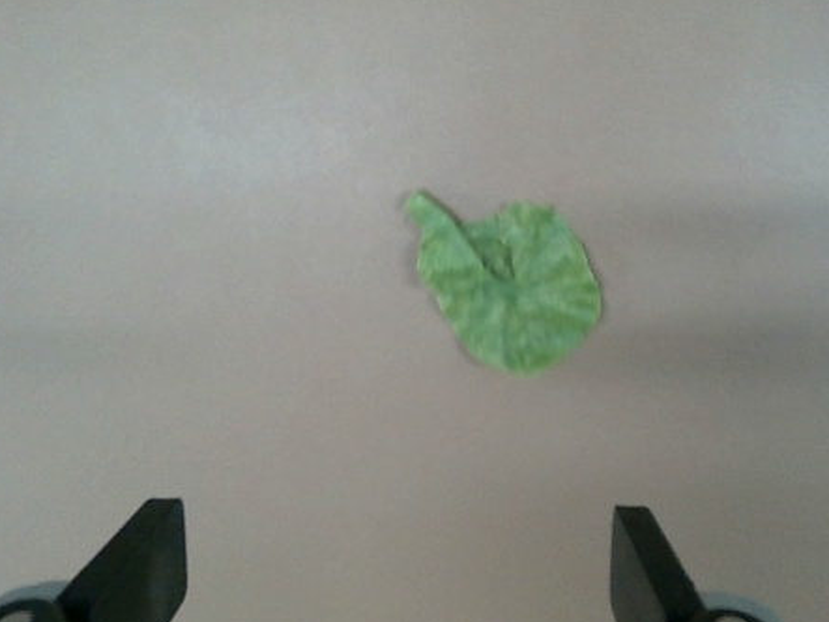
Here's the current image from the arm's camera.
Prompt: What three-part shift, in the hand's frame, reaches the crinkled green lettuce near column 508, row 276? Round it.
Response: 2 inches to the right / 1 inch up / 13 inches forward

